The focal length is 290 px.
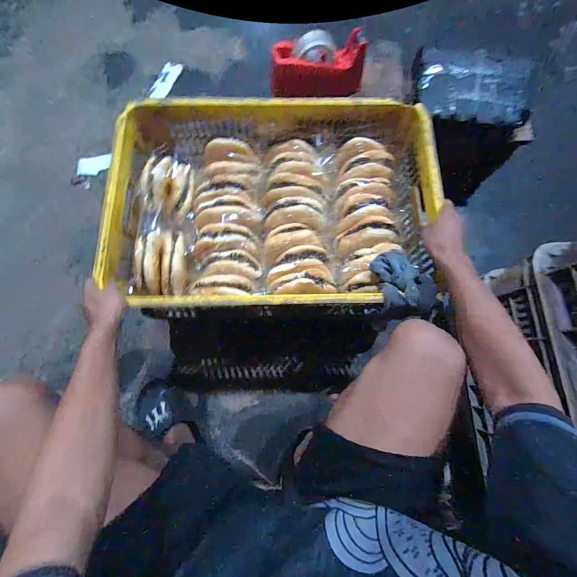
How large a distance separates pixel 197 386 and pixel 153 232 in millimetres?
374

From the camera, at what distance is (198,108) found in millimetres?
620

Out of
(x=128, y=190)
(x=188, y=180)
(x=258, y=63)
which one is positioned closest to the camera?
(x=128, y=190)

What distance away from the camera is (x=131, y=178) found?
593 millimetres

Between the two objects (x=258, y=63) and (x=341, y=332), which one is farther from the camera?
(x=258, y=63)

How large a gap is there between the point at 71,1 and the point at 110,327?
1398mm

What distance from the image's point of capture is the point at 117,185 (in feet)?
1.773

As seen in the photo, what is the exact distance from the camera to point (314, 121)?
65.1cm

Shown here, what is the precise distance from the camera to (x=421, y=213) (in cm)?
60.2

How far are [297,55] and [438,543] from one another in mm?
818

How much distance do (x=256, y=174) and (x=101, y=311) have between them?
428mm

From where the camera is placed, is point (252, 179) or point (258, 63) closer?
point (252, 179)

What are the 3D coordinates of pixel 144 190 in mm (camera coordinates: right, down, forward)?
(-301, -205, 604)

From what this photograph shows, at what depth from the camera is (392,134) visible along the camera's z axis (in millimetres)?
657

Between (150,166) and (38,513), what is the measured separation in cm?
58.9

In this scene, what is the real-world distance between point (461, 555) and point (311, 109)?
0.739m

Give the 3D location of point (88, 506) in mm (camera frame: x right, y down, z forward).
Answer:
(-208, 226, 301)

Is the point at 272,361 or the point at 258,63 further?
the point at 258,63

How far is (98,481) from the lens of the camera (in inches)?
12.59

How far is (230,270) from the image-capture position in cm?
57.6

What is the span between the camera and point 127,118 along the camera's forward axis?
1.866 feet

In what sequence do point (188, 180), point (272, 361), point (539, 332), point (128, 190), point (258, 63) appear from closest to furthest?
point (539, 332) < point (128, 190) < point (188, 180) < point (272, 361) < point (258, 63)

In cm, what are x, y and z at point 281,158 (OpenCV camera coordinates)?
(-1.5, -29.6, 65.6)
